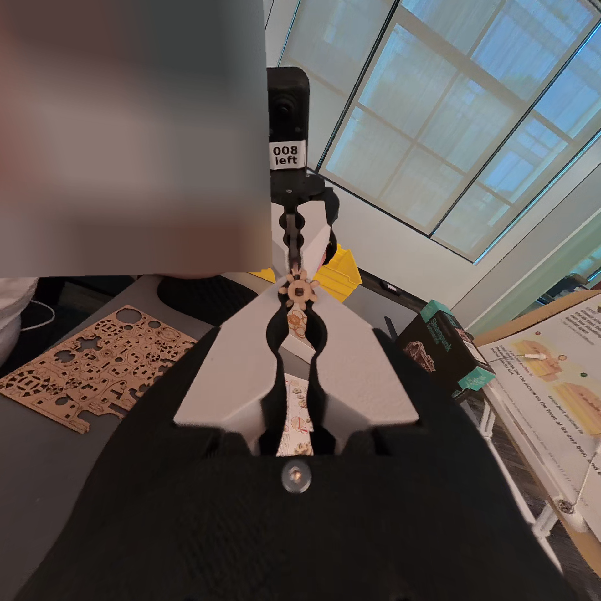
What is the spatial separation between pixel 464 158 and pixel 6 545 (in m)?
3.508

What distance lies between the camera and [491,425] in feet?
1.518

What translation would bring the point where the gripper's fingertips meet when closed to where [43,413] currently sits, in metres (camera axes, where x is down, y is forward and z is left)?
(0.122, 0.089, 0.246)

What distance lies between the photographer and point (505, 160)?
2604mm

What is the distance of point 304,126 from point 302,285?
185 mm

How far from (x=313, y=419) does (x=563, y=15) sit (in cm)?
373.8

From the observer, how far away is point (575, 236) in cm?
262.3

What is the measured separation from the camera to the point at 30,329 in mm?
402

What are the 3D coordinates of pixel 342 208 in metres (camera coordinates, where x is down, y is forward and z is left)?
(-1.035, 2.852, -0.480)

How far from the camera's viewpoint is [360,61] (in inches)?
89.24

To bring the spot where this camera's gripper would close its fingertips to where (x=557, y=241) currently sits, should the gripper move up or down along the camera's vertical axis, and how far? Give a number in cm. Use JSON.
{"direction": "up", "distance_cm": 59.4}

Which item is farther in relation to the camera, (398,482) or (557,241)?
(557,241)

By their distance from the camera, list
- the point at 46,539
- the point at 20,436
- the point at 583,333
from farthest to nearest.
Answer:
the point at 583,333
the point at 20,436
the point at 46,539

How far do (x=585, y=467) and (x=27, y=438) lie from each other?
575 mm

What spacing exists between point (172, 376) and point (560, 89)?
379.6 centimetres

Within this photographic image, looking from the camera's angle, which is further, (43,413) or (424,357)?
(424,357)

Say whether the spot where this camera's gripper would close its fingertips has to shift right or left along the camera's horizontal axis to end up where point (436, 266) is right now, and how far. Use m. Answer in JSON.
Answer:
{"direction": "right", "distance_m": 1.719}

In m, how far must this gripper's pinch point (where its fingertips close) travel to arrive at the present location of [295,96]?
0.160

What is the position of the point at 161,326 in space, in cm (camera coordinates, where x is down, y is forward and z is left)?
(3.9, 37.7, 20.8)

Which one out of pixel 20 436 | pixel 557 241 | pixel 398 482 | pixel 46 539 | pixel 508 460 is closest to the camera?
pixel 398 482

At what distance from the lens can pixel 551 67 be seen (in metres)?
2.219

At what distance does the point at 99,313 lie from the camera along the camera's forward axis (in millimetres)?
352

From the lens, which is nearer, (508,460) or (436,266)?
(508,460)

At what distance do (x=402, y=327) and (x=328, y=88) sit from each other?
2.636 metres

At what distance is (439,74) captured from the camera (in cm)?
228.4

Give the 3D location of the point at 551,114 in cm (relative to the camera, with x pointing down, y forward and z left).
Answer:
(-176.4, 238.7, -237.8)

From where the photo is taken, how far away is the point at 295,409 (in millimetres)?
363
